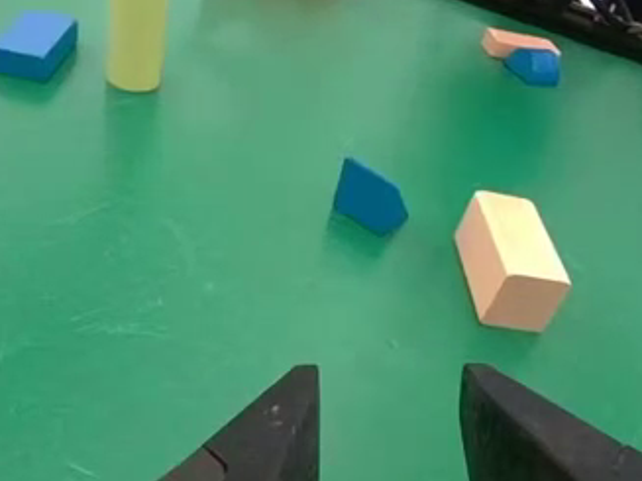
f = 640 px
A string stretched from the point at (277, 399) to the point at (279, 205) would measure 226 mm.
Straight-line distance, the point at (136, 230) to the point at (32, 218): 41 mm.
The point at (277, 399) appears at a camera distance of 88 mm.
